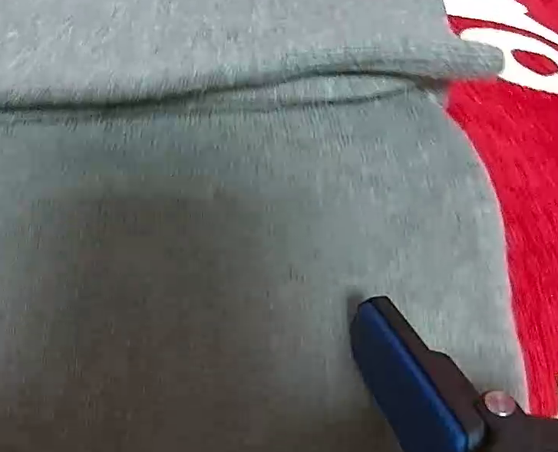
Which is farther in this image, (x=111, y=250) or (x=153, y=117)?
(x=153, y=117)

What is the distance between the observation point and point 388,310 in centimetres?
10.8

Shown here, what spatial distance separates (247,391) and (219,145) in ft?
0.236

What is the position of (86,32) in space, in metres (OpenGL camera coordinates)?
(-0.067, 0.069, -0.148)

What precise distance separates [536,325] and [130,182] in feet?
0.444

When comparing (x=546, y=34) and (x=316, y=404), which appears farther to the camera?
(x=546, y=34)

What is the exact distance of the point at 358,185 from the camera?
141 mm

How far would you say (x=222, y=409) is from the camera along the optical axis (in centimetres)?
10.2

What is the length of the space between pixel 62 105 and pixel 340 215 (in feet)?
0.306

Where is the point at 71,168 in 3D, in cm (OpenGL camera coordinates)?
(-5.9, 1.6, -12.5)

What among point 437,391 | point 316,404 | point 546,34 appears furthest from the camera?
point 546,34

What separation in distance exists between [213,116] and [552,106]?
179 mm

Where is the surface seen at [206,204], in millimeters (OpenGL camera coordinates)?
(-20, 6, -128)

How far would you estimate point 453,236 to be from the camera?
0.134 m

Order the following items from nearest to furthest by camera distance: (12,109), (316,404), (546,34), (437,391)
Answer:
(437,391) < (316,404) < (12,109) < (546,34)

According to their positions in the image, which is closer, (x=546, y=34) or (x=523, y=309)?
(x=523, y=309)

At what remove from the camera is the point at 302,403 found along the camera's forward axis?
10.6 centimetres

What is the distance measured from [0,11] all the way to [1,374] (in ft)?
0.498

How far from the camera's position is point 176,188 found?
12.9cm

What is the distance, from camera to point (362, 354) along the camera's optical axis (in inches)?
4.29

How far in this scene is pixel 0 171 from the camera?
0.390 feet

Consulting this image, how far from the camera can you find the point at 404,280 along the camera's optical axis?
128mm
